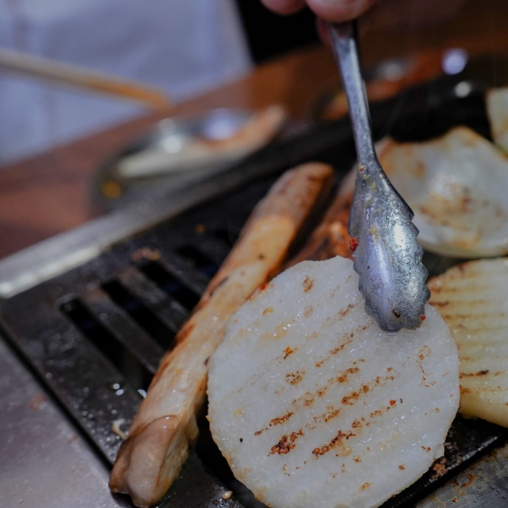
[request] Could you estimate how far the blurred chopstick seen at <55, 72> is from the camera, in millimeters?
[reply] roughly 628 millimeters
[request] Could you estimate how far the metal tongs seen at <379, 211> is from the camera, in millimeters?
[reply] roughly 304 millimeters
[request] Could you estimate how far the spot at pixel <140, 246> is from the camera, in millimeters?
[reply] roughly 406 millimeters
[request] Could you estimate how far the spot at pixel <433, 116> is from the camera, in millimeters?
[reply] roughly 462 millimeters
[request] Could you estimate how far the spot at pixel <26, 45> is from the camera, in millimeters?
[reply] roughly 750 millimeters
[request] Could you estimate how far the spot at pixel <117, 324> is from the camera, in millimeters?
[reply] roughly 360 millimeters
